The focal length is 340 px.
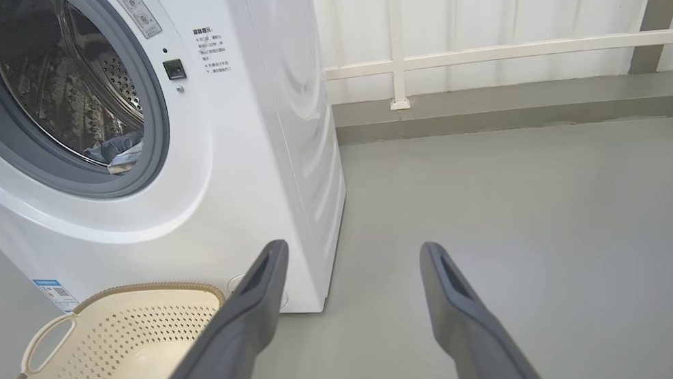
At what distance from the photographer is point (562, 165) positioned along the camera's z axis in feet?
2.741

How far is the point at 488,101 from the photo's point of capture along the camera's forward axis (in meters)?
1.102

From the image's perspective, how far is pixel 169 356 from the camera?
0.588 metres

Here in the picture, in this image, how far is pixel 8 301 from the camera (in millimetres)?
780

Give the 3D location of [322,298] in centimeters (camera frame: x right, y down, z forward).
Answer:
(-2.4, 19.1, 57.4)

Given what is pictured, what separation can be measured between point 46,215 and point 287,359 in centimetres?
46.2

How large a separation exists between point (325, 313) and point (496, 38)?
1013mm

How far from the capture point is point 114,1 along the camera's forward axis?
13.82 inches

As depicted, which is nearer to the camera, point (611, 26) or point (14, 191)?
point (14, 191)

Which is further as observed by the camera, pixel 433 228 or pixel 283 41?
pixel 433 228

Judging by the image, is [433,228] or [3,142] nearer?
[3,142]

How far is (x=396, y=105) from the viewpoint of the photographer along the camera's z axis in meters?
1.115

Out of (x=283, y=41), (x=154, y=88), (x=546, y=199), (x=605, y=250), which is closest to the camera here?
(x=154, y=88)

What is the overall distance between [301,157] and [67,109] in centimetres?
47.5

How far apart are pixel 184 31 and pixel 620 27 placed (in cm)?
129.5

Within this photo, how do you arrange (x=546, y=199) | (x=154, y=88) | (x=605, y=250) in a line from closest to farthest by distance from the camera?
(x=154, y=88)
(x=605, y=250)
(x=546, y=199)

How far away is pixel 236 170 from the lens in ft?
1.411

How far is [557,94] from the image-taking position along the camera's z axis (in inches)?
41.69

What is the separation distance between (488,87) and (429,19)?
340 millimetres

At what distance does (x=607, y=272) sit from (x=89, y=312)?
88.7cm

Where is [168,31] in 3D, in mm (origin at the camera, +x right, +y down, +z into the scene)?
(-183, -172, 361)

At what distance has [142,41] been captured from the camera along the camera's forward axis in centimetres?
37.2

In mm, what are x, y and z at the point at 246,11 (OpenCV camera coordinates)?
(-98, -195, 364)
